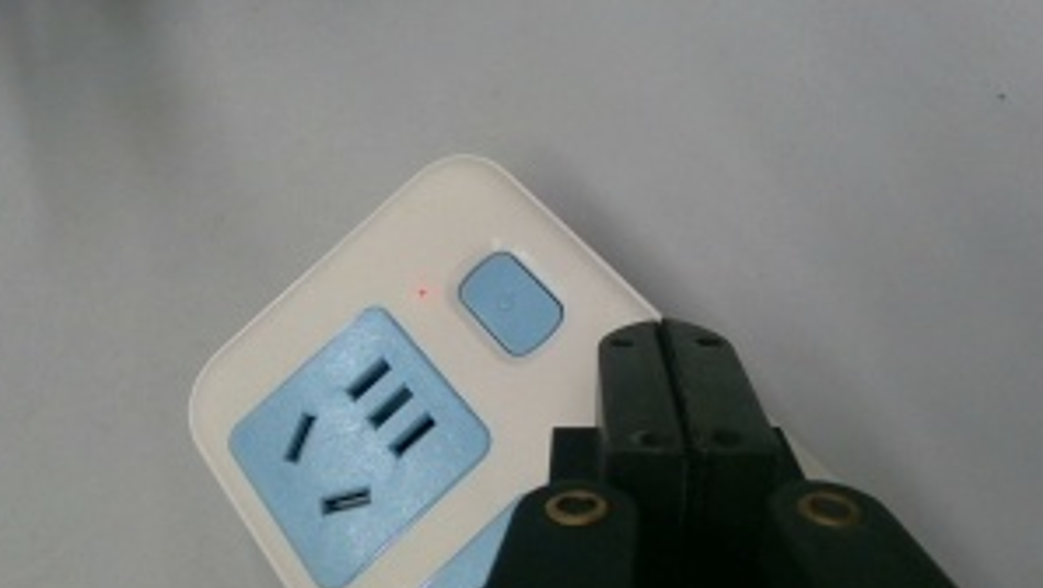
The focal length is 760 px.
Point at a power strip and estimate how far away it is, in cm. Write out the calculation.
Pixel: (383, 400)
Opposite edges: (263, 551), (575, 240)
Span in the image = sqrt((575 - 263)**2 + (551 - 240)**2) = 441 px
True span ~ 6.9 cm
Distance from the camera = focal length * true span / span in the image = 760 * 6.9 / 441 = 11.9 cm
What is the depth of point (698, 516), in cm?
7.4
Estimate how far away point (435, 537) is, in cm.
11.2
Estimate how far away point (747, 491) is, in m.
0.073
